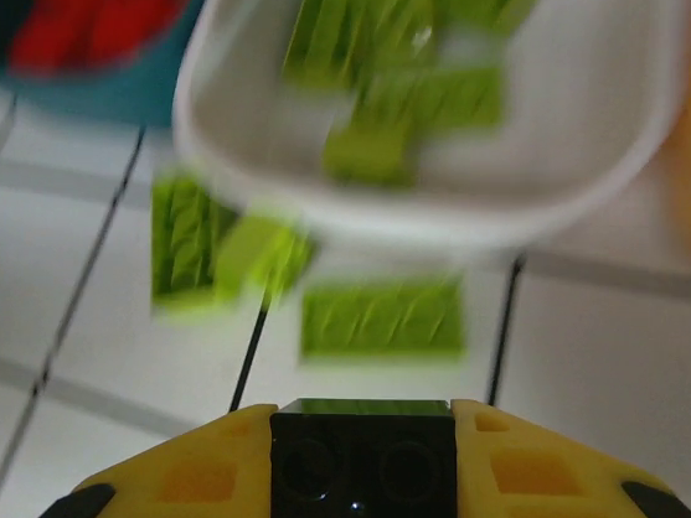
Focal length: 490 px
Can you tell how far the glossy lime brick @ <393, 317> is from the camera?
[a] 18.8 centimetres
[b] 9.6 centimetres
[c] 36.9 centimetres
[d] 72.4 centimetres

a

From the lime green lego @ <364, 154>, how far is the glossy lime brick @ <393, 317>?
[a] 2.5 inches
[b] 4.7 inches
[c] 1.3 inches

a

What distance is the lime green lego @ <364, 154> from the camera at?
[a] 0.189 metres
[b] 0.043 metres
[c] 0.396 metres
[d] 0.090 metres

a

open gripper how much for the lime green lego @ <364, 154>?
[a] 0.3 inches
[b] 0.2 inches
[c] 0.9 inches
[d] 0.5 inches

c

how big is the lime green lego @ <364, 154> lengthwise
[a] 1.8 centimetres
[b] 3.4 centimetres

b

